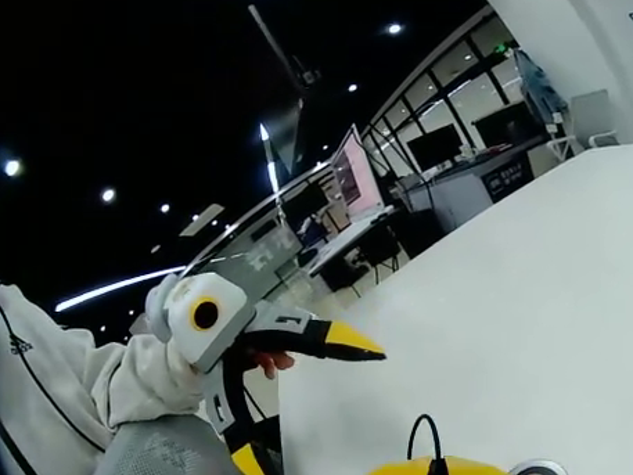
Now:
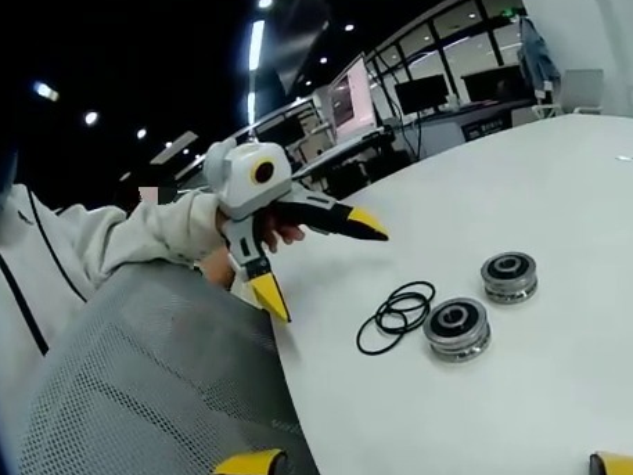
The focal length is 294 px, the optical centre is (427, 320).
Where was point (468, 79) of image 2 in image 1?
[479, 124]
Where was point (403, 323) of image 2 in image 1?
out of view
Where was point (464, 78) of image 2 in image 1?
[475, 123]
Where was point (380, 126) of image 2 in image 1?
[388, 205]
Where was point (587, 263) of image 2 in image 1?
out of view
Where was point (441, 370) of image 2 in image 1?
out of view
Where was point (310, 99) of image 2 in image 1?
[329, 163]
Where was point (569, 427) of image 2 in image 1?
out of view
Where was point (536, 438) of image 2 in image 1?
out of view
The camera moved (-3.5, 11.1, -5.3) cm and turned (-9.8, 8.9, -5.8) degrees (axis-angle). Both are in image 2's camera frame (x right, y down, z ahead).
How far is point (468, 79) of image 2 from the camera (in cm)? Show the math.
In image 1: (479, 124)
Lens distortion: too large to triangulate
Depth: about 241.6 cm
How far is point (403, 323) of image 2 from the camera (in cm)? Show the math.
In image 1: out of view, so can't triangulate
Depth: about 22.9 cm
